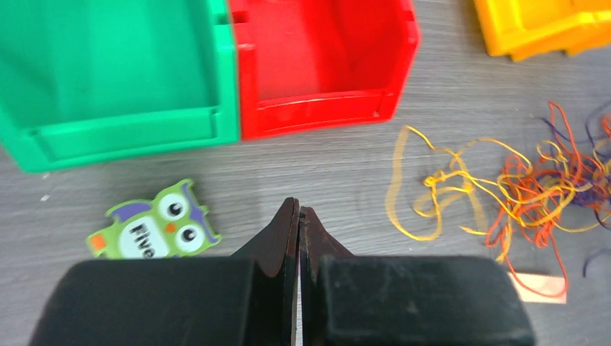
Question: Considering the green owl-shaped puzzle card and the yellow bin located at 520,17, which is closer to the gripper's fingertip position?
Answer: The green owl-shaped puzzle card

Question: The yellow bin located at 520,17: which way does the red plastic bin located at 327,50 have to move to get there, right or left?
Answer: Right

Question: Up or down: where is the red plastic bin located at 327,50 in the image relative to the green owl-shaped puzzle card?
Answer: Up

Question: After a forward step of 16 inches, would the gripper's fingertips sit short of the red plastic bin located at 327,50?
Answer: No

